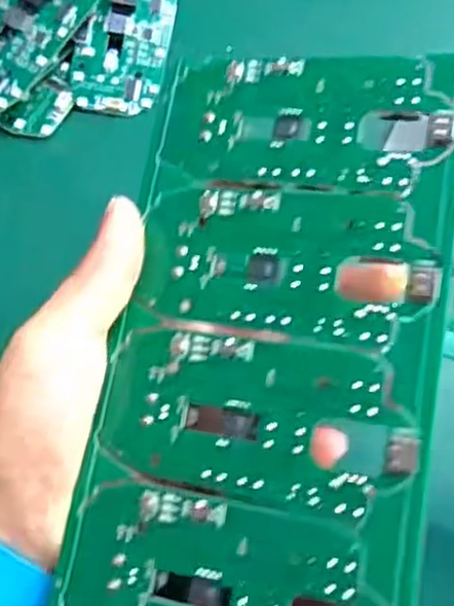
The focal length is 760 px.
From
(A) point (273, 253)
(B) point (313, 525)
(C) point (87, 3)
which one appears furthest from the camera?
(C) point (87, 3)

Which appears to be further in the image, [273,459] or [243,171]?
[243,171]

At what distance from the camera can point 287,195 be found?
241mm

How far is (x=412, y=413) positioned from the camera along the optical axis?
21.0 centimetres

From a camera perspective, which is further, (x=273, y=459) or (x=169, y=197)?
(x=169, y=197)

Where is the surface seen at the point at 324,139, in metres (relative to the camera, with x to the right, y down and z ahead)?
(0.031, -0.052, 0.239)

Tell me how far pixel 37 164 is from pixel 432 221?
8.56 inches

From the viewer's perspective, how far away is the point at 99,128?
0.37 m

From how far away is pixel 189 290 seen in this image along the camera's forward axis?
0.811ft

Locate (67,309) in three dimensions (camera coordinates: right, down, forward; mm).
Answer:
(-50, 2, 241)

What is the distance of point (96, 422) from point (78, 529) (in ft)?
0.11

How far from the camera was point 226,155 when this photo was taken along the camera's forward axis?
252 millimetres

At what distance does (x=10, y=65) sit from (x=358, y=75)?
18.9 centimetres

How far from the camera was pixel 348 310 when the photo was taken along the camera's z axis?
224 millimetres

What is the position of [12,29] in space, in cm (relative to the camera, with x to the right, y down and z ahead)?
(-10.2, -13.0, 35.5)

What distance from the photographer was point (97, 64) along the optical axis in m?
0.37

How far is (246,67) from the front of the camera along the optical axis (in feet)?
0.84

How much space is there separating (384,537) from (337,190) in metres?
0.10

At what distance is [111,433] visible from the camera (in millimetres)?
247

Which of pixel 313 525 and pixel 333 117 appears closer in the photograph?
pixel 313 525

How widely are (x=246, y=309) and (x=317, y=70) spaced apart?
0.08 metres

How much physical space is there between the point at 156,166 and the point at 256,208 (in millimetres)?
42

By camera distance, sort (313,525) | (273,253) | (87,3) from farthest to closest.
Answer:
(87,3)
(273,253)
(313,525)
